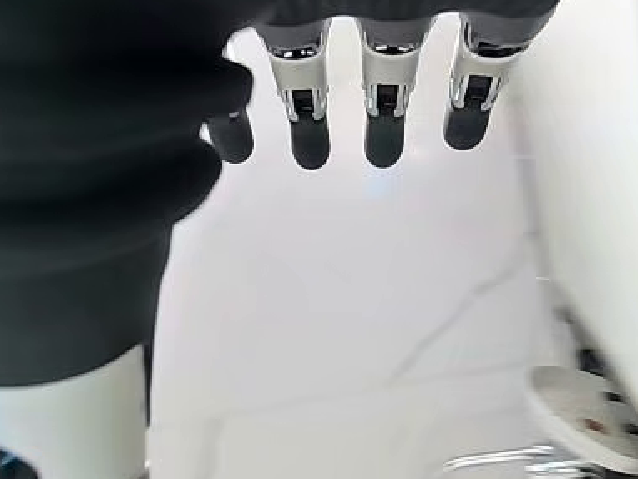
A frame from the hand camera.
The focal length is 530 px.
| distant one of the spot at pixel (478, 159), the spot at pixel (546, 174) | The spot at pixel (478, 159) |
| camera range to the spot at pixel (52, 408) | 0.065 meters |
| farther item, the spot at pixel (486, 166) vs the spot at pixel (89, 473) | The spot at pixel (486, 166) |
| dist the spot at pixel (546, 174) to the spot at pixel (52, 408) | 0.660 meters |
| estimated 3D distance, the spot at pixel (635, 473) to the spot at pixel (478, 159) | 0.478 meters |
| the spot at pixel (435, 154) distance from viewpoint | 0.821 meters |
